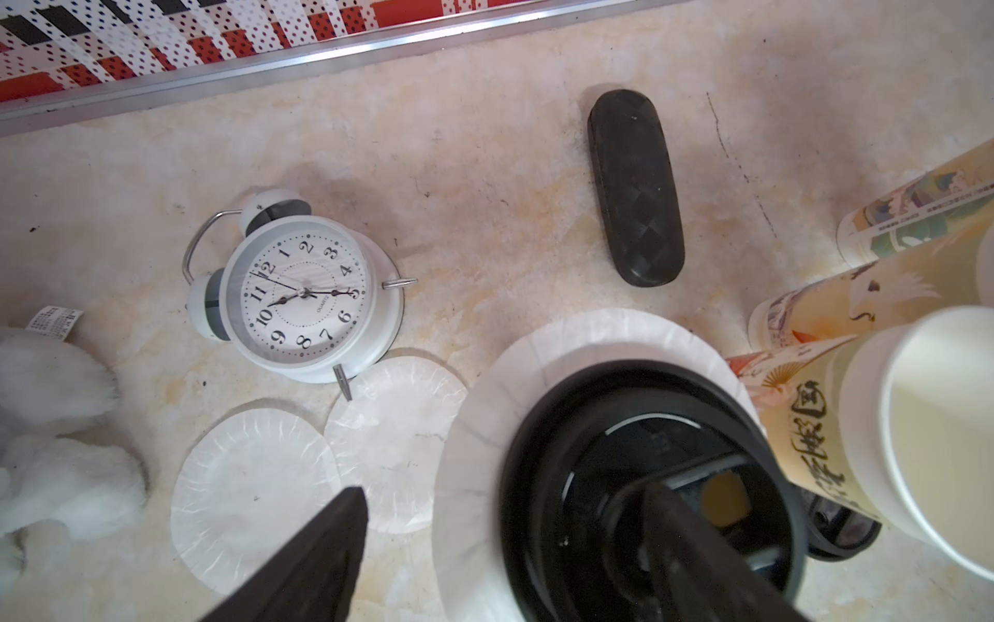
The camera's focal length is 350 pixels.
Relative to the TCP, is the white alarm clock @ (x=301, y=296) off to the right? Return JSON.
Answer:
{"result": false}
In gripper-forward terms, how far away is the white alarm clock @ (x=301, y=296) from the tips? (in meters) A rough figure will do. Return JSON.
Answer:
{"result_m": 0.16}
